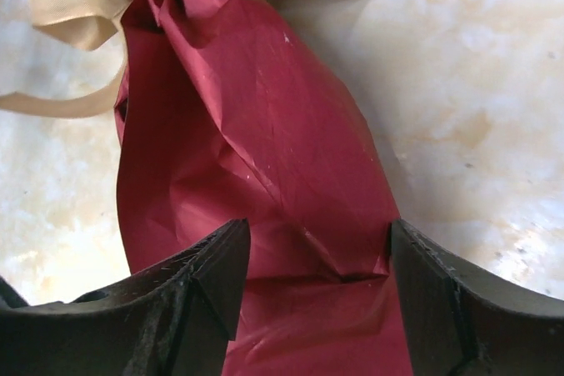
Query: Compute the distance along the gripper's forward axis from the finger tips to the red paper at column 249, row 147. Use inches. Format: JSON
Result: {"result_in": 1}
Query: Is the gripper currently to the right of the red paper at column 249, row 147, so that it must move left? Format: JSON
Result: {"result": true}
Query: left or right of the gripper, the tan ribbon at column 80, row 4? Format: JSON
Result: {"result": "left"}
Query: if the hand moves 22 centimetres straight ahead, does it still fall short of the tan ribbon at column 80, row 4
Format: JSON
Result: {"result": false}
